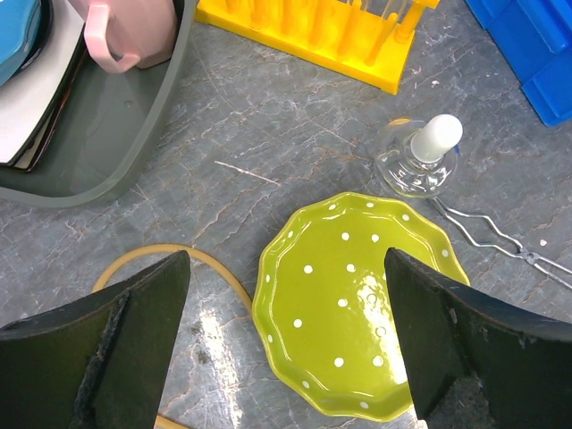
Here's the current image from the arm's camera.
Prompt: How far does the TCP still need to travel forward to reach the level of the pink mug?
[1] 9.2 inches
[2] 6.5 inches
Response: 1

Prompt: Would the tool's pointing direction hit within 1.6 inches of the yellow test-tube rack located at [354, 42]?
[1] Yes
[2] No
Response: 2

Prompt: How much more forward travel do the fingers need to be level with the yellow test-tube rack?
[1] 5.9 inches
[2] 23.4 inches
[3] 11.8 inches
[4] 46.6 inches
Response: 3

Prompt: Gripper needs to go left or right to reach the pink mug?
[1] right
[2] left
Response: 2

